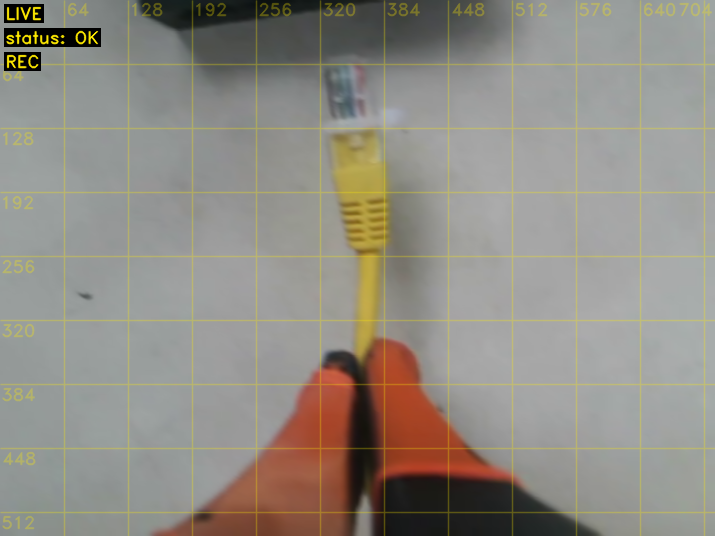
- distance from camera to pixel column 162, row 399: 0.163 m
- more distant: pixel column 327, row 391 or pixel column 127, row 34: Pixel column 127, row 34
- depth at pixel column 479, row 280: 0.158 m
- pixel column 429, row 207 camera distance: 0.154 m
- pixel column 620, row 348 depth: 0.161 m
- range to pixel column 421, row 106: 0.150 m
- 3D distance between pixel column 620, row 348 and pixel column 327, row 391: 0.104 m
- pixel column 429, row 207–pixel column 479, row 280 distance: 0.026 m
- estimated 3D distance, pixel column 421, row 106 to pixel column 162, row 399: 0.113 m
